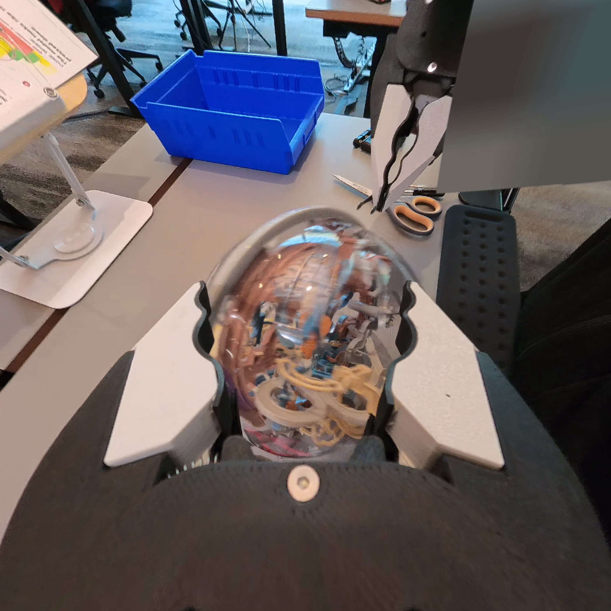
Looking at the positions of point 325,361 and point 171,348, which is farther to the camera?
point 325,361

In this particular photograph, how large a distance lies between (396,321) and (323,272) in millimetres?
161

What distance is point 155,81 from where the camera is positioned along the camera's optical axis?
476 millimetres

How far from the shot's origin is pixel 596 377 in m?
0.198

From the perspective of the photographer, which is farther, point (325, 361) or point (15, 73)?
point (15, 73)

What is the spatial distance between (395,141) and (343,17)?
4.876 ft

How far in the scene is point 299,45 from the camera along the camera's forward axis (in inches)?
101.08

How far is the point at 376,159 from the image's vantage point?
0.245 metres

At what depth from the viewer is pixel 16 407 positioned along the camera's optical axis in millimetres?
311

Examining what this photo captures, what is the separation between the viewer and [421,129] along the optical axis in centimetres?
22.4

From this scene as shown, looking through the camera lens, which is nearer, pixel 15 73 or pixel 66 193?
pixel 15 73

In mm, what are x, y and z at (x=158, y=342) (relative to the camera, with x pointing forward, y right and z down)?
(89, -51, 13)

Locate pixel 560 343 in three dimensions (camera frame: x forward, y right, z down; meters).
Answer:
(0.236, 0.234, 0.035)

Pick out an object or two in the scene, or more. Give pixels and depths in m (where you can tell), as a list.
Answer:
- document stand [66,231]: 0.430 m
- clear plastic maze ball [307,330]
- blue bin [231,109]
- grey table [231,214]: 0.448 m

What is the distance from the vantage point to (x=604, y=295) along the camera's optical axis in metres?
0.215

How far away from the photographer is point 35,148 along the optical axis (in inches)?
76.08

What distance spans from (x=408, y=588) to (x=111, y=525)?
0.051 m

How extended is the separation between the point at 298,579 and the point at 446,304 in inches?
13.90
